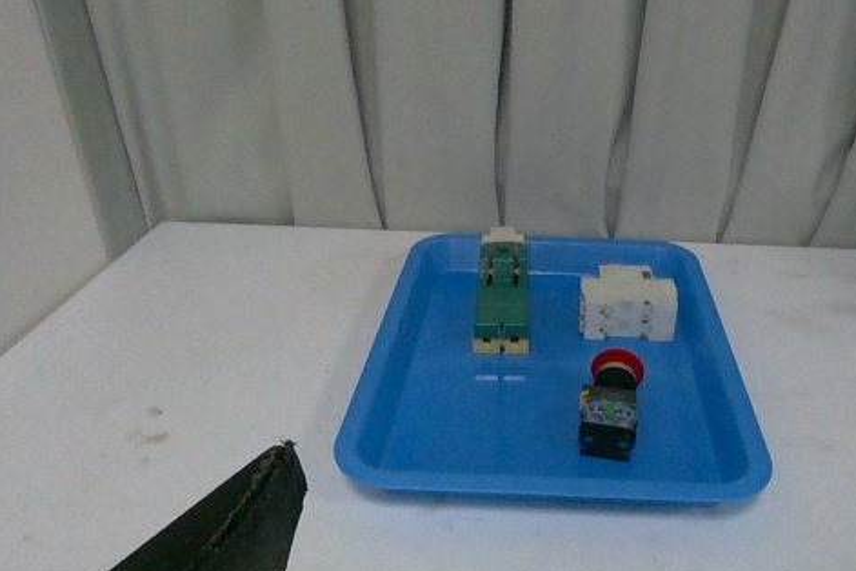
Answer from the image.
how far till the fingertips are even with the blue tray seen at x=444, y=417 Roughly 31.8 cm ahead of the tips.
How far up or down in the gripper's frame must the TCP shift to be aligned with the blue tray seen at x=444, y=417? It's 25.3 cm down.
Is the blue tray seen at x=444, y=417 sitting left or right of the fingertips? The answer is left.
